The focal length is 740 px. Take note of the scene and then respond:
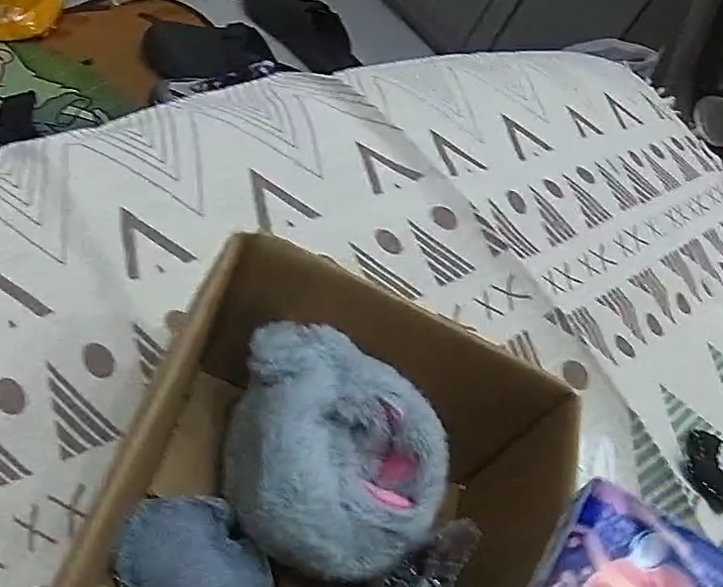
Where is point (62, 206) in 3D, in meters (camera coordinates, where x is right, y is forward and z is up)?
(-0.150, 0.357, 0.049)

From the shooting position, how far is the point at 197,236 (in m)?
0.384

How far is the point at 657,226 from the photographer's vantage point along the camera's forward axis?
57.1 cm

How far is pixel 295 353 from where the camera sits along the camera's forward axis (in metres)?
0.279

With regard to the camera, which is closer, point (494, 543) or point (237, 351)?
point (494, 543)

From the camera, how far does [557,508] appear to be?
261mm

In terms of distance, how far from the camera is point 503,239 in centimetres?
48.9

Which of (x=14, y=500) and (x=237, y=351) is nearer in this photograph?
(x=14, y=500)

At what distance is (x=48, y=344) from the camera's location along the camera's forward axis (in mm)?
314

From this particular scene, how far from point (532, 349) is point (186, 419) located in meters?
0.210

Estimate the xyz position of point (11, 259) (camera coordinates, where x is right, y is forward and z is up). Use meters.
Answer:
(-0.167, 0.330, 0.021)

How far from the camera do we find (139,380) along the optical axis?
324 millimetres

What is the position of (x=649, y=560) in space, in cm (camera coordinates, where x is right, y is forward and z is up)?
(6.8, 15.2, -5.7)

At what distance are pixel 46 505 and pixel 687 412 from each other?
40.6cm

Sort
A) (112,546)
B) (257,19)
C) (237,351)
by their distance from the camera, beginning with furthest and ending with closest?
(257,19), (237,351), (112,546)

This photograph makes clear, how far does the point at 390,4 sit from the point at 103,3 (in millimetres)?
661

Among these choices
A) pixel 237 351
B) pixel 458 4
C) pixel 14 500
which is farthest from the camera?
pixel 458 4

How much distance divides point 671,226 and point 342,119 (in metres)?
0.296

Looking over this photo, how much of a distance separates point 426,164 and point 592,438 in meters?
0.197

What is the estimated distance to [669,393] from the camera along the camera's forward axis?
47.1 centimetres

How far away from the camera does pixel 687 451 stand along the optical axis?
432 millimetres

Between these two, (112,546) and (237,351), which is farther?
(237,351)

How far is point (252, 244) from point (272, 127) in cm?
19.2
